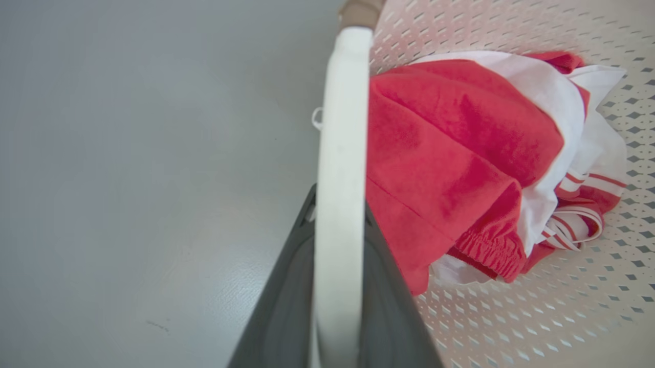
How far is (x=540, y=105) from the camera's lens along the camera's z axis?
0.144 meters

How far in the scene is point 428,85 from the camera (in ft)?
0.450

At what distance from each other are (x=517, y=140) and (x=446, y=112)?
0.045 metres

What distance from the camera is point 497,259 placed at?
152 millimetres

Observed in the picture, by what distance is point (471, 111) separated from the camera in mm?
140

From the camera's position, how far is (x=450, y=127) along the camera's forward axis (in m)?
0.143

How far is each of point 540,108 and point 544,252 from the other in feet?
0.491

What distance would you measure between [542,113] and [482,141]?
0.038m

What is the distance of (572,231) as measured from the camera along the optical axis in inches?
7.87

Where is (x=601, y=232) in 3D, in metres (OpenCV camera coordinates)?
(0.232, 0.048, 0.199)

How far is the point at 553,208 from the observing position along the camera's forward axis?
0.568 ft

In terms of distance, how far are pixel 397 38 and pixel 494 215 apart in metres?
0.119

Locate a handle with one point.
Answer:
(340, 128)

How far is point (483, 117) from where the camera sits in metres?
0.140

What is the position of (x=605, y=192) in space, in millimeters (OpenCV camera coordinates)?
(234, 14, 199)
